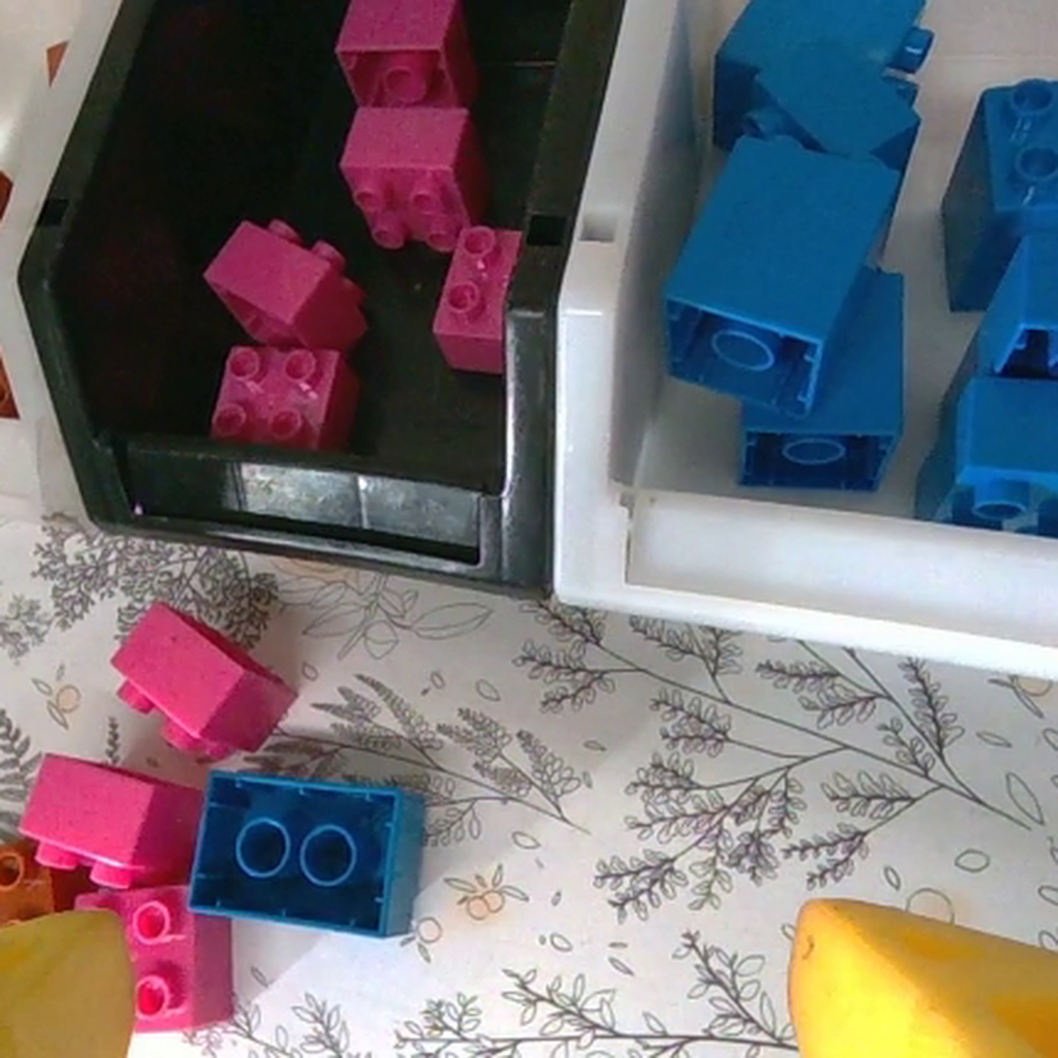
Input: After rotating the photo 90 degrees counterclockwise, is the blue brick at (291, 850) lower or higher than the blue lego at (783, 239)?
Output: Lower.
Input: If the blue lego at (783, 239) and the pink brick at (412, 166) traded places, would the blue lego at (783, 239) end up to the right or left of the pink brick at (412, 166)?
Output: Left.
Input: Someone directly in front of the camera, looking back at it, wants to face the blue brick at (291, 850). Should they turn right or left?
Output: Right.
Input: If the image is read out row by row starting from the top, is the blue brick at (291, 850) reached after the pink brick at (412, 166)?
Output: Yes.
